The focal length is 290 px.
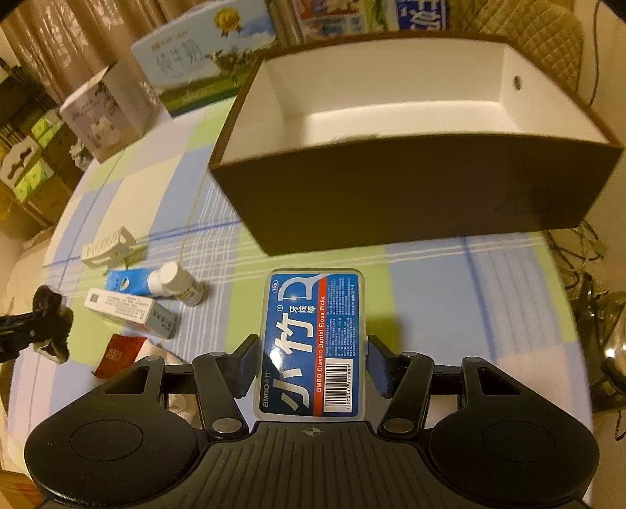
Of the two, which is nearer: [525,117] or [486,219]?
[486,219]

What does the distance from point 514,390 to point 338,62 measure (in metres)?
0.39

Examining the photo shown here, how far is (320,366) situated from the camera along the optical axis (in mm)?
120

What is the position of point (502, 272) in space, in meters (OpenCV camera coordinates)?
(0.167, 0.001, 0.219)

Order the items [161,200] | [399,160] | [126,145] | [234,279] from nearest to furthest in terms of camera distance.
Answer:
[399,160], [234,279], [161,200], [126,145]

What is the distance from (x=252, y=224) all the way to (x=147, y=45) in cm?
47.4

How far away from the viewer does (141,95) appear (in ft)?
1.72

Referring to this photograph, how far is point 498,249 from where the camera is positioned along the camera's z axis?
0.23 meters

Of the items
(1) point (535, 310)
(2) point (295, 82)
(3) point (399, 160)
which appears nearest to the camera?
(3) point (399, 160)

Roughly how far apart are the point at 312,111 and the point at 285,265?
0.833 feet

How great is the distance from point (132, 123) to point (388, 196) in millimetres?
586

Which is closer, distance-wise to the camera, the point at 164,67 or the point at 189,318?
the point at 189,318

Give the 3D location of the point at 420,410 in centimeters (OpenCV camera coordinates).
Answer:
(2.7, 3.4, 6.3)

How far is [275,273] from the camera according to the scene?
0.14 m

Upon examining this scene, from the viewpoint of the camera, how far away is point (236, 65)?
1.408 ft

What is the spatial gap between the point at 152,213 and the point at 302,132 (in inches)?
9.53

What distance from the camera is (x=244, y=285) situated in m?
0.28

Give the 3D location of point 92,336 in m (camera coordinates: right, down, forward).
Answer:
(-0.282, 0.083, 0.292)

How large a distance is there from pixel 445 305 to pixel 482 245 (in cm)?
7.2

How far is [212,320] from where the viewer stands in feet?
0.87

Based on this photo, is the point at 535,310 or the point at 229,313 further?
the point at 229,313

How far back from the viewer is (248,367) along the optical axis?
111 millimetres

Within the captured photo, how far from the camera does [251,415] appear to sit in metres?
0.19
